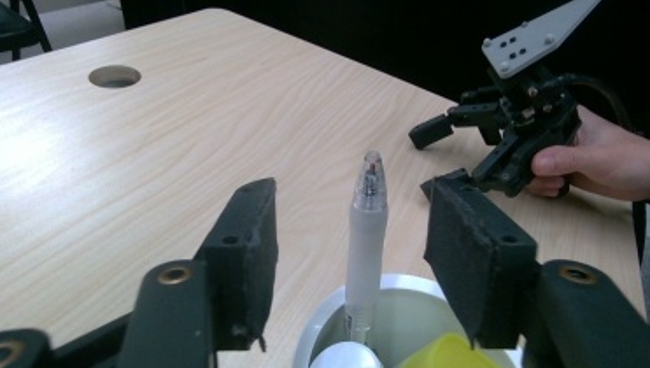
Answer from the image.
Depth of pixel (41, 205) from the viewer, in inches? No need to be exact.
Depth: 10 inches.
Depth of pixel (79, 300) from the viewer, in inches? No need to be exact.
Depth: 9 inches.
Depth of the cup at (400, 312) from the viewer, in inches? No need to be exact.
Depth: 6 inches.
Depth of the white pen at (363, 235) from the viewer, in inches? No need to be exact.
Depth: 4 inches.
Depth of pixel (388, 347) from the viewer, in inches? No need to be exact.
Depth: 7 inches.
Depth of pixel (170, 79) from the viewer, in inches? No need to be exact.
Depth: 16 inches.
